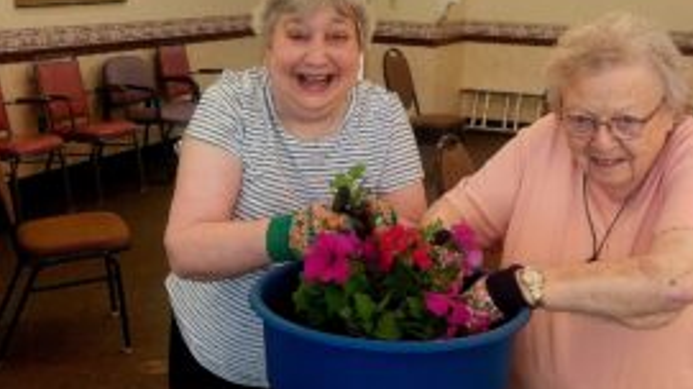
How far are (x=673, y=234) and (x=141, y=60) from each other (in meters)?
6.26

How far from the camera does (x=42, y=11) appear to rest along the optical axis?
6375 millimetres

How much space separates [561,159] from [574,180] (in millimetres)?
38

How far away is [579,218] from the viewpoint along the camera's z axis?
1.49 m

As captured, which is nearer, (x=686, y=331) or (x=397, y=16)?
(x=686, y=331)

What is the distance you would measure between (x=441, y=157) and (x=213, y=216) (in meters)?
2.18

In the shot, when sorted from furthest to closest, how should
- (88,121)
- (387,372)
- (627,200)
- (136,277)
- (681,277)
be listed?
(88,121), (136,277), (627,200), (681,277), (387,372)

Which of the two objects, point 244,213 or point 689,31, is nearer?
point 244,213

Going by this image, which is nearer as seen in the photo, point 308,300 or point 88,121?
point 308,300

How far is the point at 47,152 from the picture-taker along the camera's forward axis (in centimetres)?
572

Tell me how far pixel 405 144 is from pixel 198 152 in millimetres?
339

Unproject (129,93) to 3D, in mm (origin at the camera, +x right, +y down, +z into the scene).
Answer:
(-1455, -683, 6922)

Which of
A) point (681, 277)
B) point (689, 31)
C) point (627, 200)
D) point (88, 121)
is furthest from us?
point (689, 31)

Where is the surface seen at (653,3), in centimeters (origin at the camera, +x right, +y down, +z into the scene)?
(262, -163, 854)

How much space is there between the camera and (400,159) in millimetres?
1638

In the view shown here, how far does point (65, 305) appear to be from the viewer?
448 centimetres

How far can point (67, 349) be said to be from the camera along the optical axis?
13.2 feet

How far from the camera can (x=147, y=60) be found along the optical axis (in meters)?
7.35

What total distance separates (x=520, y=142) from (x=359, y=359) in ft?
2.23

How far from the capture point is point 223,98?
157 cm

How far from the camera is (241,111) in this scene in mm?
1555

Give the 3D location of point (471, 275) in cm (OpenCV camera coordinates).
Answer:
(14, 9, 116)

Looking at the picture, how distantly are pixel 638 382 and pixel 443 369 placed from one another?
0.49 meters
